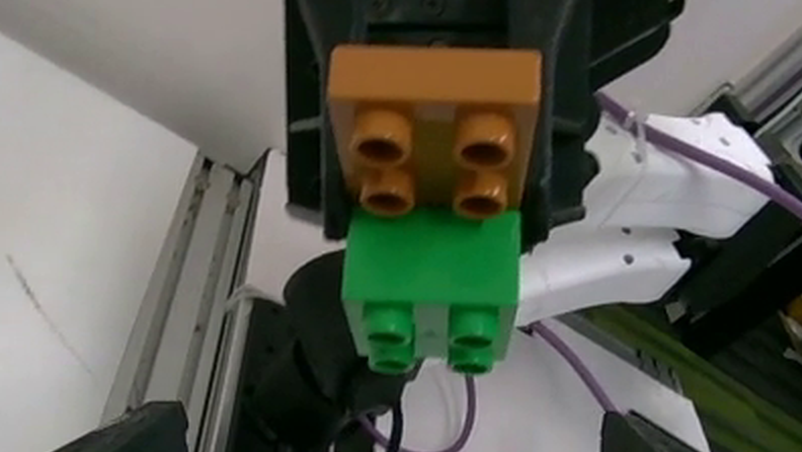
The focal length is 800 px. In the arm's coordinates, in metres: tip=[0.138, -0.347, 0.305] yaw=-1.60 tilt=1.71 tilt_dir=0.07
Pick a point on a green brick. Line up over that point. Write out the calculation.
Green brick: at (424, 296)
Where the gripper would land: (386, 428)
Error right in the picture ≈ -0.010 m (measured parallel to the ground, though from here the point appears right of the landing spot)
Error up in the picture ≈ 0.005 m
Picture right, in the arm's axes = (cos(yaw), sin(yaw)) = (cos(-1.60), sin(-1.60)) = (-0.029, -1.000)
Picture up, in the arm's axes = (-sin(yaw), cos(yaw)) = (1.000, -0.029)
Move = error right × picture right + error up × picture up = -0.010 × (-0.029, -1.000) + 0.005 × (1.000, -0.029) = (0.005, 0.010) m
New position = tip + move = (0.138, -0.347) + (0.005, 0.010) = (0.143, -0.337) m
Distance to move = √(0.005² + 0.010²) = 0.011 m
Lined up to begin with (within 0.02 m)? 0.011 < 0.02, so yes
